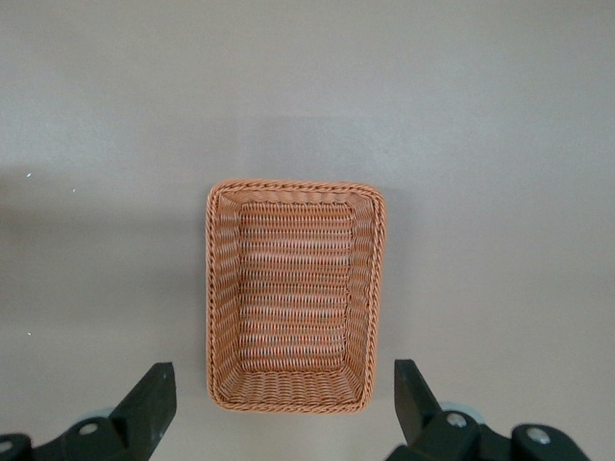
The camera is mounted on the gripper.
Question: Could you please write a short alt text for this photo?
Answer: An empty, orange-brown woven basket sits on a plain grey surface between two black gripper fingers.

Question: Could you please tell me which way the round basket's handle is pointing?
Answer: The basket is actually rectangular, and it has no visible handle.

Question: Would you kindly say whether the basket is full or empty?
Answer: The basket is empty.

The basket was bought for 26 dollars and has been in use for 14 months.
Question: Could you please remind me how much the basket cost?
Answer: 26 dollars

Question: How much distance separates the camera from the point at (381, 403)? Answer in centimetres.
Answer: 60 centimeters

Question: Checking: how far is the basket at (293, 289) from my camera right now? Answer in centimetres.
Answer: 57 centimeters

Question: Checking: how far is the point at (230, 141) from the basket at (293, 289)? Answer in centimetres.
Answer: 24 centimeters

